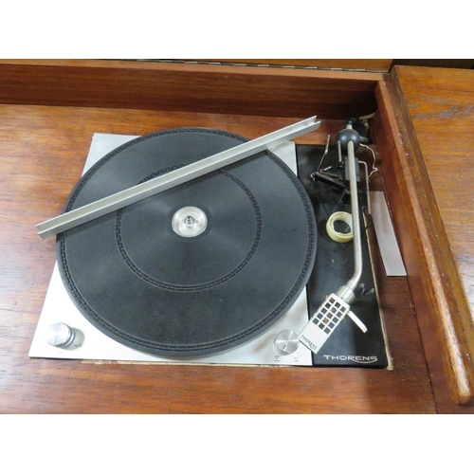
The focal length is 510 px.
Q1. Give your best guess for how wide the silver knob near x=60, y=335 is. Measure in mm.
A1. Something like 30 millimetres.

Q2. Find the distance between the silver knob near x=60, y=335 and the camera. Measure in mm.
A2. Its depth is about 552 millimetres.

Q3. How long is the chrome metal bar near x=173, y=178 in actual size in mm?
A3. Looks like 369 millimetres.

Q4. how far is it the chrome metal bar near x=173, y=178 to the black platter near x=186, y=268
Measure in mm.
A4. It comes to 124 millimetres.

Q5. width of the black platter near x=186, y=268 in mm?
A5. Somewhere near 295 millimetres.

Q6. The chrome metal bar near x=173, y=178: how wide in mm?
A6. It's about 16 millimetres across.

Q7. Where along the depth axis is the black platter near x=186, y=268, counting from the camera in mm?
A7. It's roughly 577 millimetres from the lens.

